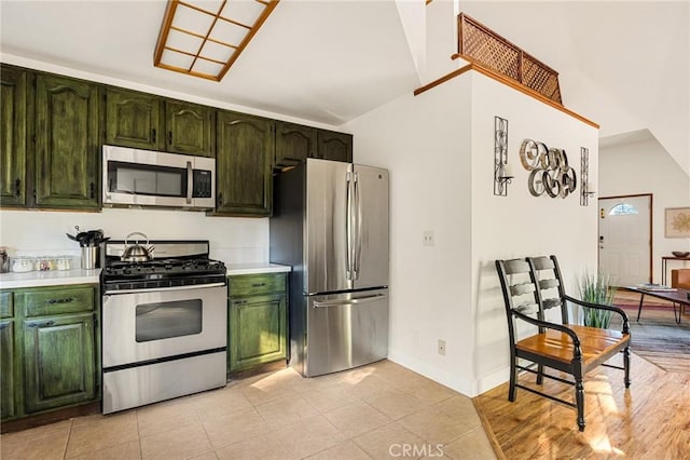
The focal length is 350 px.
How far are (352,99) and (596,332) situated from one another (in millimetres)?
2799

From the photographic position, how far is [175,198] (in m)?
2.88

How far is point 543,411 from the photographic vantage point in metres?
2.31

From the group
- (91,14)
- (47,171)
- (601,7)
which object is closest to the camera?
(91,14)

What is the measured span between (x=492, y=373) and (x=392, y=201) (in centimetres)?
166

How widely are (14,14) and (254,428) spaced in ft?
9.26

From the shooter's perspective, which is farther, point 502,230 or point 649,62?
point 649,62

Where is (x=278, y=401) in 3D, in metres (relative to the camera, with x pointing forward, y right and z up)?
(2.50, -0.48, -1.23)

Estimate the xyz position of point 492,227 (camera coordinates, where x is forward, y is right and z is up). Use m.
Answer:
(2.71, 1.15, 0.02)

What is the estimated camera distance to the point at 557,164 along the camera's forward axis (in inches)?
132

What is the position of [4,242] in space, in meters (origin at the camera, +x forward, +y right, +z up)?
(2.54, -2.48, -0.09)

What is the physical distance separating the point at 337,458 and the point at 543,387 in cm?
176

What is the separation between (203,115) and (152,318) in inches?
67.8

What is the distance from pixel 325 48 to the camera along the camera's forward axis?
240cm

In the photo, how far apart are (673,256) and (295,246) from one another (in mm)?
6959

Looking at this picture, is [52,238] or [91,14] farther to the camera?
[52,238]

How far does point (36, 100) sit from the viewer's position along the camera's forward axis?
2410mm

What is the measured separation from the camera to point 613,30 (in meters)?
4.11

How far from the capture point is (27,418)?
2.13 m

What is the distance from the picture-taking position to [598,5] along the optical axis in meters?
3.86

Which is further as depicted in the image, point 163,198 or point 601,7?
point 601,7

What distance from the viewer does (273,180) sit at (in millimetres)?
3387

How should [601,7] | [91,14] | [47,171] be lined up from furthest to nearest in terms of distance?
[601,7]
[47,171]
[91,14]
